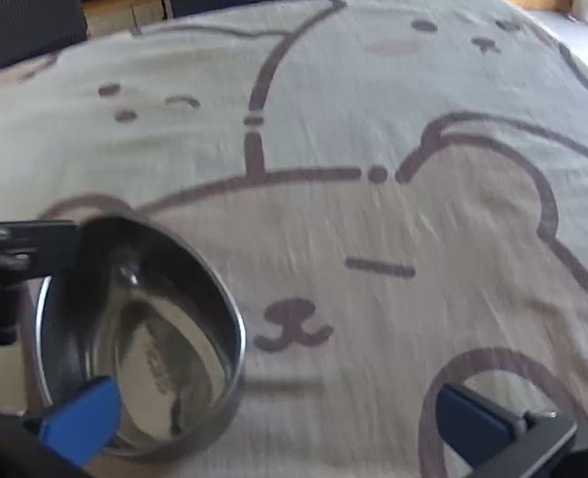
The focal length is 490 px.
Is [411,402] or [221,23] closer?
[411,402]

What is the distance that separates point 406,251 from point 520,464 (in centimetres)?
18.9

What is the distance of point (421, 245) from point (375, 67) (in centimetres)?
17.4

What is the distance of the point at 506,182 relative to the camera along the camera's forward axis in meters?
0.280

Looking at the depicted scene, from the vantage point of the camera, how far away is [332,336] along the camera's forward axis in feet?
0.735

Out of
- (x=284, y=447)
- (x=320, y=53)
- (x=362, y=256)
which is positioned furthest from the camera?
(x=320, y=53)

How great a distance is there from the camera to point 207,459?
19.0cm

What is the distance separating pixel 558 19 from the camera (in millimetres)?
2056

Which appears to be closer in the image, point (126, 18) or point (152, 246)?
point (152, 246)

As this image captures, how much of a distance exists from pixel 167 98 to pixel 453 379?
0.909ft

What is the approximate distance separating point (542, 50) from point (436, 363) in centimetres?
32.8

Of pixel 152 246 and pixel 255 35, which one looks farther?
pixel 255 35

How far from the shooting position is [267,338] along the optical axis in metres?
0.225

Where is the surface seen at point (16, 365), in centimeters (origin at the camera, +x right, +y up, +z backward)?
(-14.5, -6.4, -22.0)

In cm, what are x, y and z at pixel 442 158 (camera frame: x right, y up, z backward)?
(9.3, 5.1, -29.5)

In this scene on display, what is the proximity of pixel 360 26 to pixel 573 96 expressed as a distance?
193mm

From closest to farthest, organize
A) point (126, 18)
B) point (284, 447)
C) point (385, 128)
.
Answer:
point (284, 447) → point (385, 128) → point (126, 18)

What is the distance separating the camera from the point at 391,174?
287 millimetres

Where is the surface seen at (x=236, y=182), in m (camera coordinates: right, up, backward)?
(-0.034, 0.034, -0.290)

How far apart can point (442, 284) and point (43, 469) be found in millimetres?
209

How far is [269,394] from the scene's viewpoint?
0.208m

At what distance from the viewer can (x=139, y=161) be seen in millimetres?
308

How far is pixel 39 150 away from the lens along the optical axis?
325 mm
